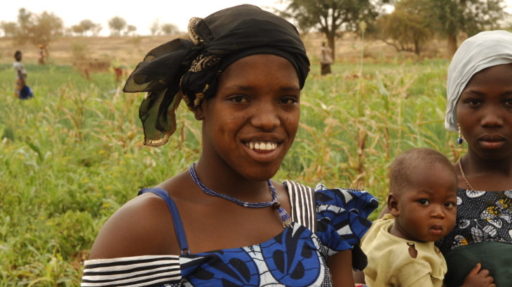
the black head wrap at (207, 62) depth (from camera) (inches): 72.2
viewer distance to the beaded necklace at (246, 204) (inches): 75.6
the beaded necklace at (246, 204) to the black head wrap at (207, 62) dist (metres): 0.266
